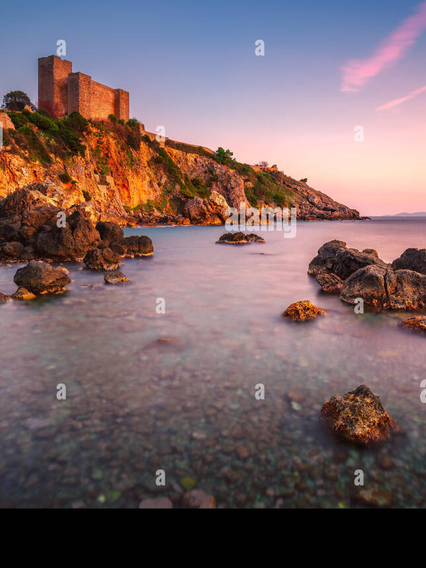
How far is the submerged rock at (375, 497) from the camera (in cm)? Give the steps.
Edge pixels: (353, 496), (392, 498)
Actual size ~ 35.9 cm
Size in the image = sqrt((392 - 353)**2 + (498 - 496)**2) = 39 px
Focal length ~ 330 px
Depth = focal length * actual size / size in the image = 330 * 35.9 / 39 = 303.8 cm
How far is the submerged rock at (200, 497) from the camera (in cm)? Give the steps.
Edge pixels: (180, 499), (215, 501)
Actual size ~ 31.6 cm
Size in the image = sqrt((215 - 180)**2 + (501 - 499)**2) = 35 px
Depth = focal length * actual size / size in the image = 330 * 31.6 / 35 = 297.9 cm
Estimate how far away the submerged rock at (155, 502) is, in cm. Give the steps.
Edge pixels: (139, 504), (172, 504)
Actual size ~ 29.6 cm
Size in the image = 172 - 139 = 33 px
Depth = focal length * actual size / size in the image = 330 * 29.6 / 33 = 296.0 cm
